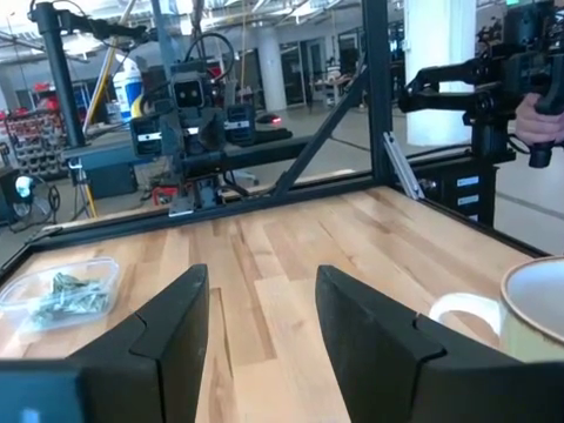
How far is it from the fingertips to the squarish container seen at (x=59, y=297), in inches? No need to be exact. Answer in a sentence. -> The separation between the fingertips and the squarish container seen at (x=59, y=297) measures 16 inches.
